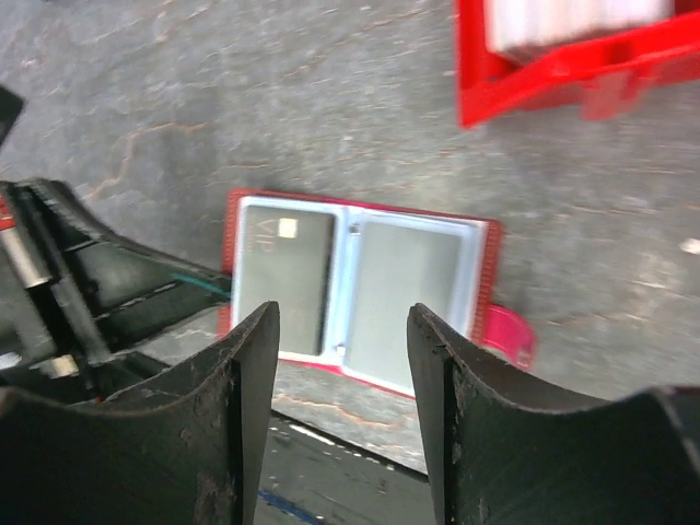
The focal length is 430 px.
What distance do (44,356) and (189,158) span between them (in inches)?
6.29

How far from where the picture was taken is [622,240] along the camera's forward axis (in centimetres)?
19.0

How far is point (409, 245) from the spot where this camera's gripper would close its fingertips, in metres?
0.097

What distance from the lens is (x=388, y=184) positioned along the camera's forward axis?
0.781 ft

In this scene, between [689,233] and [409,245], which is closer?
[689,233]

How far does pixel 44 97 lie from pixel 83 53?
6.7 cm

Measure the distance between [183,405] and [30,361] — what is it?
0.192 meters

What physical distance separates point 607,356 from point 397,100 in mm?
165

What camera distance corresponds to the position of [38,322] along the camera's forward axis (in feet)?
0.664

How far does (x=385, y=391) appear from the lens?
251mm

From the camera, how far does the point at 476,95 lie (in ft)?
0.569

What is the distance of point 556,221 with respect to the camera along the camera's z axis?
0.663ft

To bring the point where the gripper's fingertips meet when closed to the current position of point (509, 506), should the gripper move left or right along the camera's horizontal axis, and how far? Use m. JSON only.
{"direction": "right", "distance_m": 0.028}

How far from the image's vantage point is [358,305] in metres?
0.252

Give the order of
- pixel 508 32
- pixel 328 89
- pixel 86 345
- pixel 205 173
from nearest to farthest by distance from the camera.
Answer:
pixel 508 32 → pixel 86 345 → pixel 328 89 → pixel 205 173

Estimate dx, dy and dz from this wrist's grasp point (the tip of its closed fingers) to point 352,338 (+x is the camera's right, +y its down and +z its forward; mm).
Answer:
(5, 27, 107)

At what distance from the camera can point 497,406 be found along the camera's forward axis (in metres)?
0.066

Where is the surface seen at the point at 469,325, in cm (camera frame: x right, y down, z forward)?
(6.3, 3.1, 22.0)

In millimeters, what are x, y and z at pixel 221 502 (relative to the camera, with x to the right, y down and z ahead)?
(-25, 47, 84)

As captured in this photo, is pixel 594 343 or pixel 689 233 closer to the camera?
pixel 689 233

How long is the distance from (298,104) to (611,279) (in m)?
0.195

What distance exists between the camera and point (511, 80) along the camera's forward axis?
0.150 meters

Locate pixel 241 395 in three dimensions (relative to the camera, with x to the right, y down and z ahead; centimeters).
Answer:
(-2.5, 3.0, 9.8)

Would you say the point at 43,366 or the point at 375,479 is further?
the point at 375,479

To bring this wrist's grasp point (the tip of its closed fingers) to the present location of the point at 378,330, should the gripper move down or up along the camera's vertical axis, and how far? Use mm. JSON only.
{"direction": "down", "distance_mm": 21}

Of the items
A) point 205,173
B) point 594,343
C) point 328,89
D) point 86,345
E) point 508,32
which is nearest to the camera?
point 508,32

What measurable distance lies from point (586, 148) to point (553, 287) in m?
0.066
